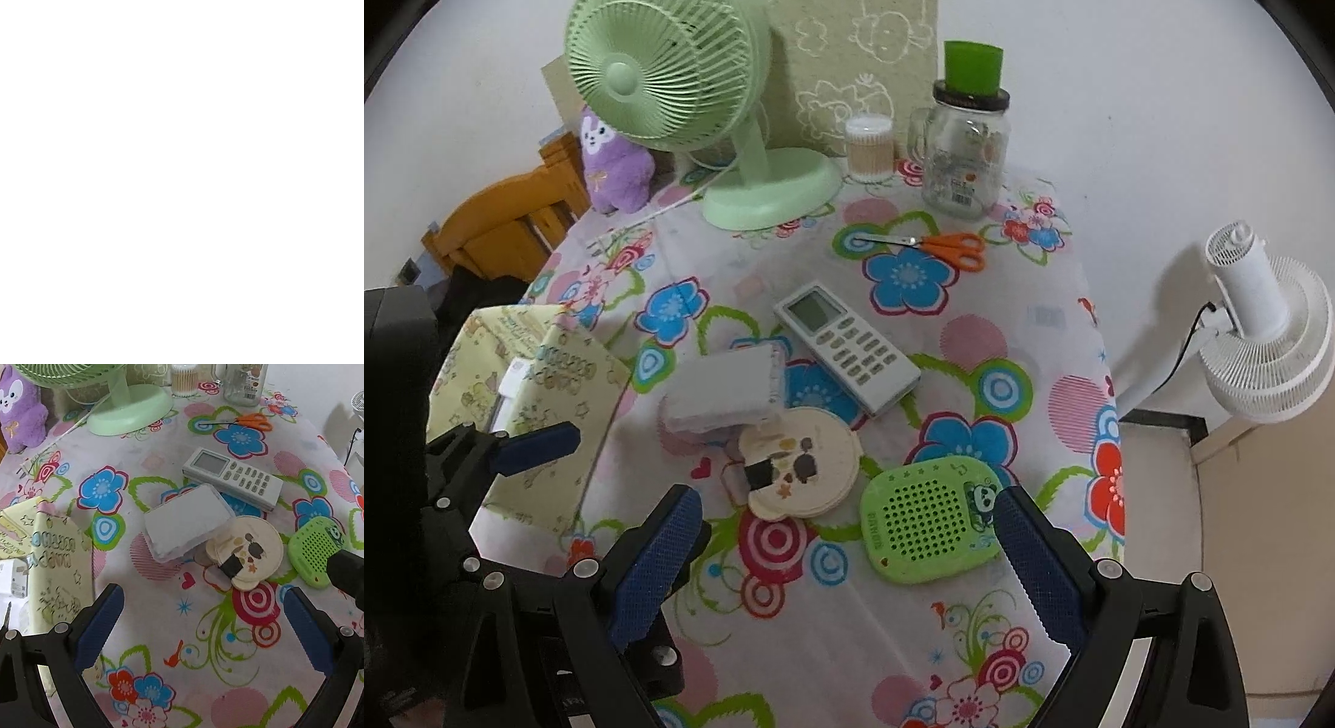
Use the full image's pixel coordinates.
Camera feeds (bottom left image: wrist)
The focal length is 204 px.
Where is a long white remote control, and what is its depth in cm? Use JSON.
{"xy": [232, 477], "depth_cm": 23.3}
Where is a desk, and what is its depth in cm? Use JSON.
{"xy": [167, 628], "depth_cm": 17.6}
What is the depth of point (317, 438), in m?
0.309
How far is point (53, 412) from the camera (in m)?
0.337
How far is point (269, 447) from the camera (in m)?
0.286
